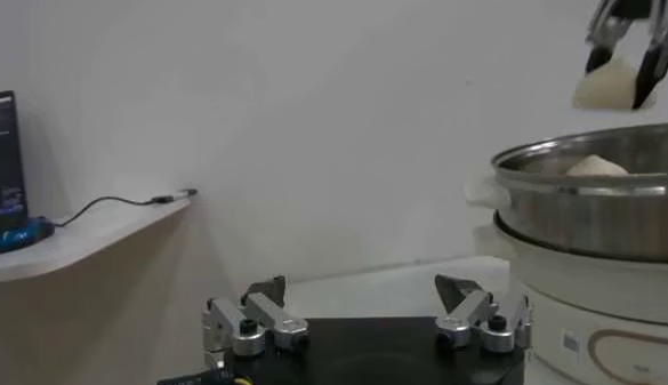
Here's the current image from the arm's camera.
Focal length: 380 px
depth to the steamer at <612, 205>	29.4 centimetres.
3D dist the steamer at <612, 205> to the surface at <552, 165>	23.6 centimetres.
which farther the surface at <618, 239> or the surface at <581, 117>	The surface at <581, 117>.
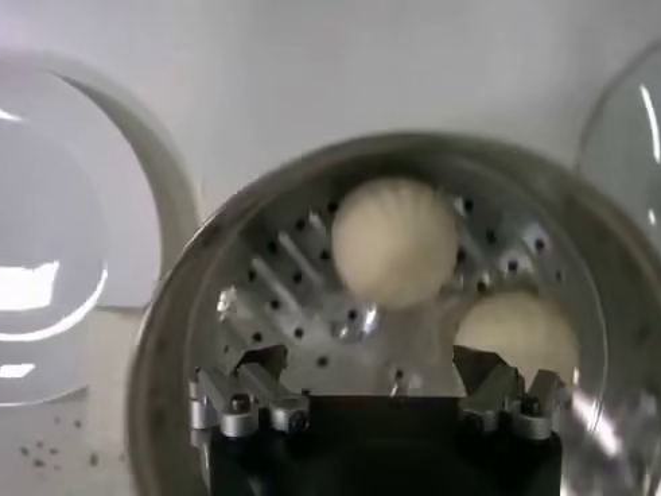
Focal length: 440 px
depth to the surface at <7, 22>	40.6 centimetres.
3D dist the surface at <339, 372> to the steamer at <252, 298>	7.6 centimetres.
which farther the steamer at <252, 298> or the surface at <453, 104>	The surface at <453, 104>.
